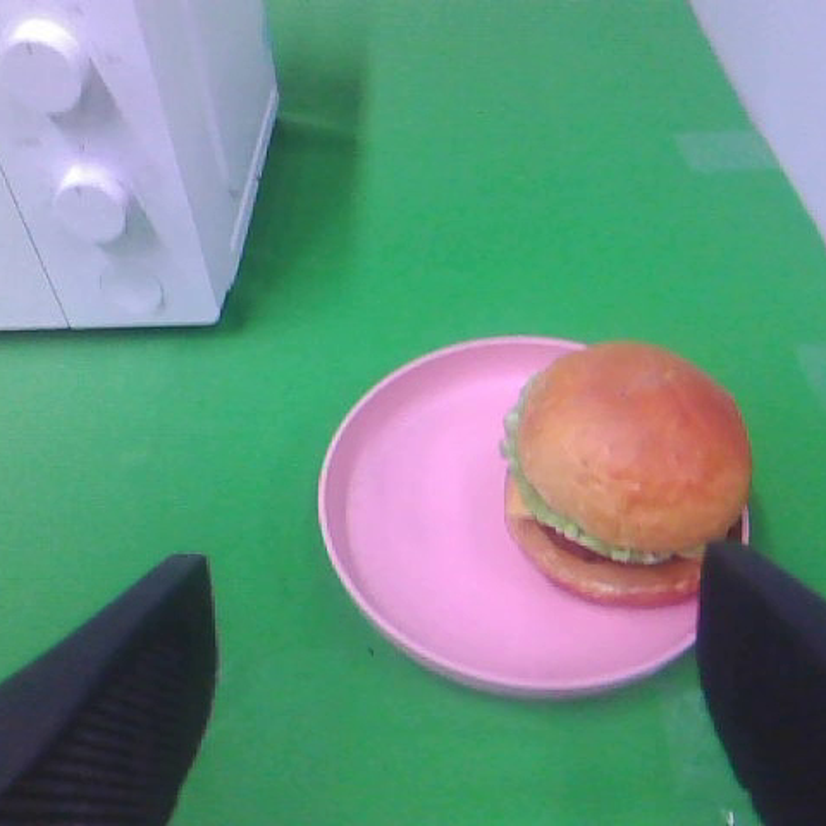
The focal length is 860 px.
The vertical direction in the picture that takes the round button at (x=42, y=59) to the burger is down.
Compared with the round button, the pink plate at (x=424, y=554) sits to the right in the photo.
The photo shows the round button, relative to the burger, on the left.
Sliding the round button over to the pink plate at (x=424, y=554) would move it in the image in this vertical direction: down.
